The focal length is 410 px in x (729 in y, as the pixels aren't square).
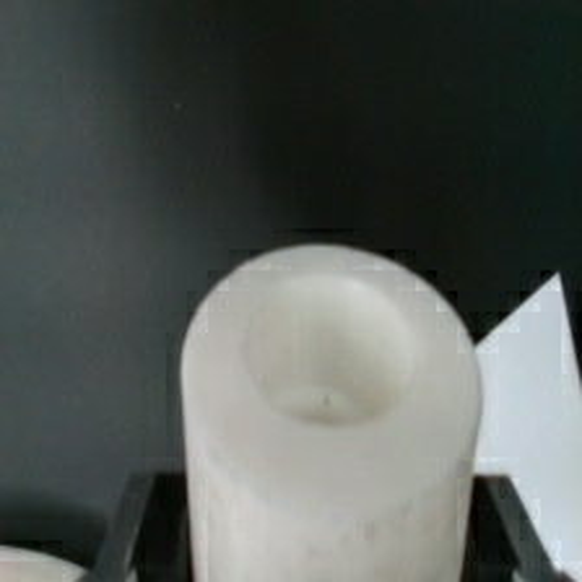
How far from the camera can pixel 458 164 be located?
0.12 metres

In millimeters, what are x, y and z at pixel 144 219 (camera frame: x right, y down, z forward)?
(-43, -11, 118)

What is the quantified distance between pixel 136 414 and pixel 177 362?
0.02 m

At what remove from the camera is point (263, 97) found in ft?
0.37

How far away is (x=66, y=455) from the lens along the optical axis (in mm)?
135

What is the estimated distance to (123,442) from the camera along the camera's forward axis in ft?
0.44

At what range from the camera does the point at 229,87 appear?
0.366ft

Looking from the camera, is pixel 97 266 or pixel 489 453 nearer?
pixel 97 266

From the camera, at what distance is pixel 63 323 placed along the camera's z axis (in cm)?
12.4

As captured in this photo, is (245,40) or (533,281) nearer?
(245,40)

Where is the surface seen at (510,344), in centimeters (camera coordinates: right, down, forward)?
(7.0, 1.1, 13.4)

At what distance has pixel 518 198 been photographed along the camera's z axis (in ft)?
0.40

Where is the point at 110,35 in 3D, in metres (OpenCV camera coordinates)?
(-0.048, -0.037, 0.107)

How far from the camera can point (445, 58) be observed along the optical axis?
0.11 m

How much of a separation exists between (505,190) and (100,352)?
0.13 metres

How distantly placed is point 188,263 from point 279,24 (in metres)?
0.05

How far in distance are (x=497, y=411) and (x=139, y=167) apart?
0.12 meters

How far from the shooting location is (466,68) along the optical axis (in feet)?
0.37

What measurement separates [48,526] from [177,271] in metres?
0.07

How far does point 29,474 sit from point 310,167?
10.8 centimetres

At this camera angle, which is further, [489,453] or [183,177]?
[489,453]
